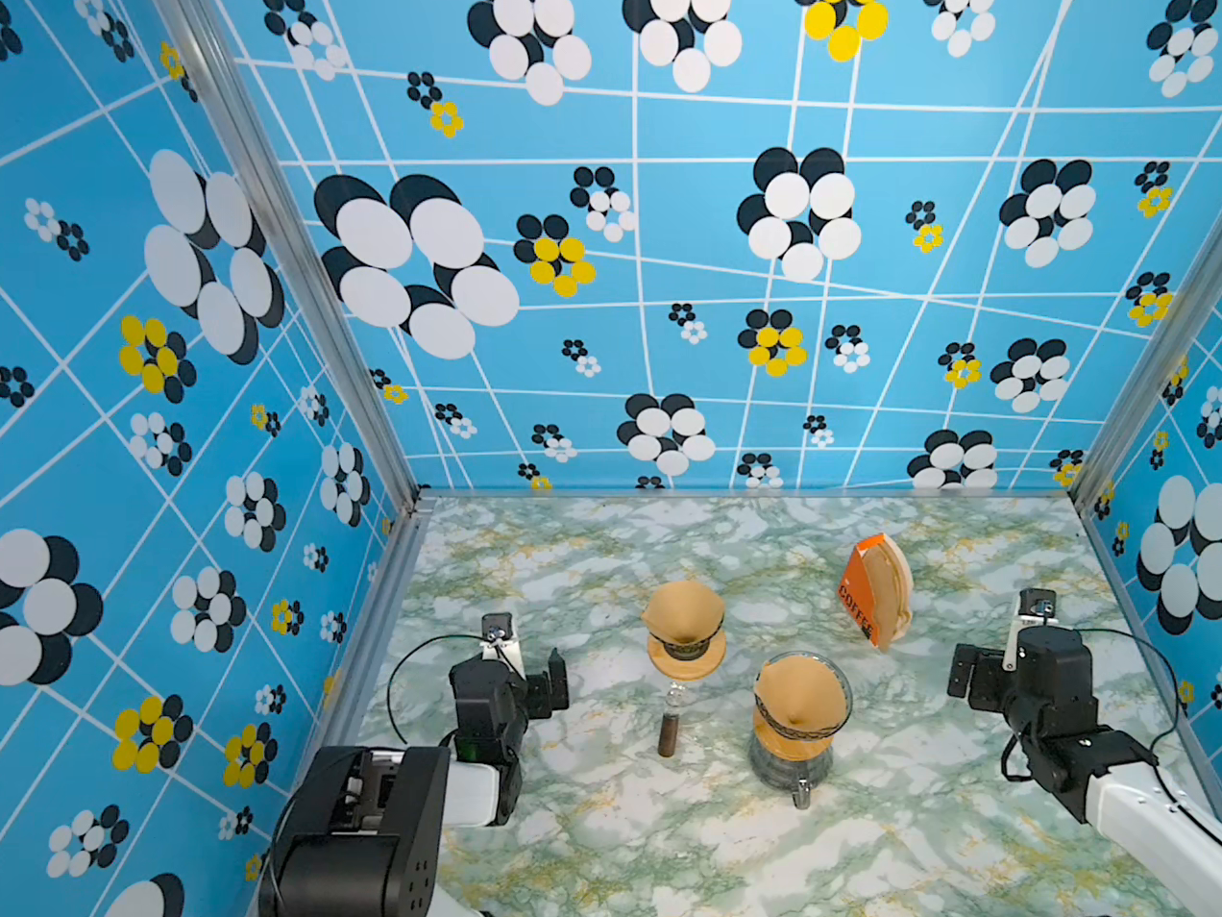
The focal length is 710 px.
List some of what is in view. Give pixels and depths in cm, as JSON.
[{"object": "green glass dripper", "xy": [678, 651], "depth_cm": 89.8}, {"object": "wooden ring dripper holder", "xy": [700, 668], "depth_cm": 88.0}, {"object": "clear glass dripper", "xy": [804, 695], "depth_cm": 82.9}, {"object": "glass server with wooden handle", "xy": [669, 727], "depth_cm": 87.8}, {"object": "orange coffee filter pack", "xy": [877, 578], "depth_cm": 102.3}]
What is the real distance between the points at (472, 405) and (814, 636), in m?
0.65
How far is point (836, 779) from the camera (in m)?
0.91
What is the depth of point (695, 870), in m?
0.84
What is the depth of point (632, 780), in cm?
91.2
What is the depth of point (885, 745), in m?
0.94
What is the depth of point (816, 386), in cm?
111.8
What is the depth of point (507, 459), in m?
1.23
